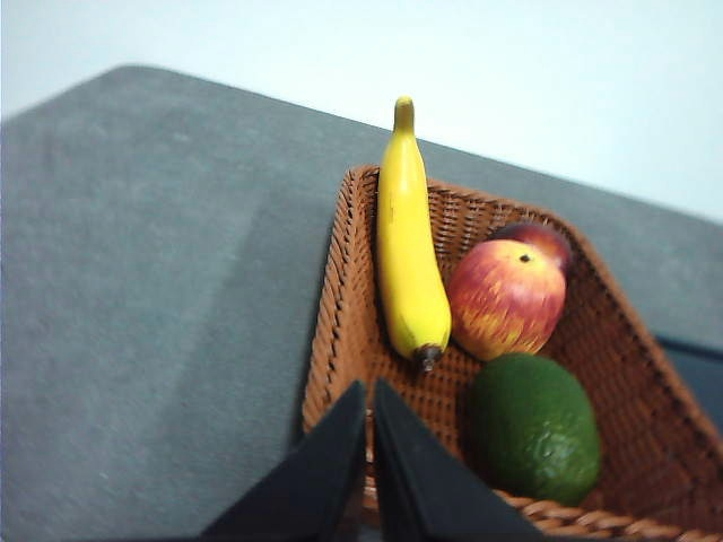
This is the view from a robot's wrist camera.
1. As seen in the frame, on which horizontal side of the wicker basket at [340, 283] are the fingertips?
right
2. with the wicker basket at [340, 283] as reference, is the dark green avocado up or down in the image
down
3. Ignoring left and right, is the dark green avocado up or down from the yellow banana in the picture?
down
